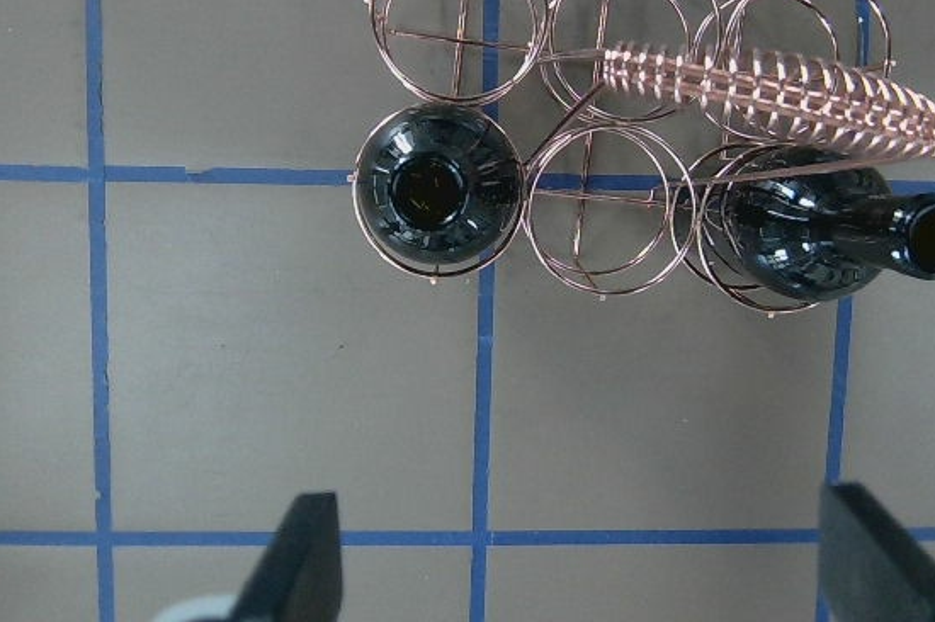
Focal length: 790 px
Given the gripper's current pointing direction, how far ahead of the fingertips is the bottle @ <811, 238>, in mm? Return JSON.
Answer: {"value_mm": 175}
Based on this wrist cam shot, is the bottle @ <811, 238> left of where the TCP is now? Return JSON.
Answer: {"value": false}
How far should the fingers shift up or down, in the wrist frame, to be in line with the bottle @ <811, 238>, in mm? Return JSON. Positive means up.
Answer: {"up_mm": 32}
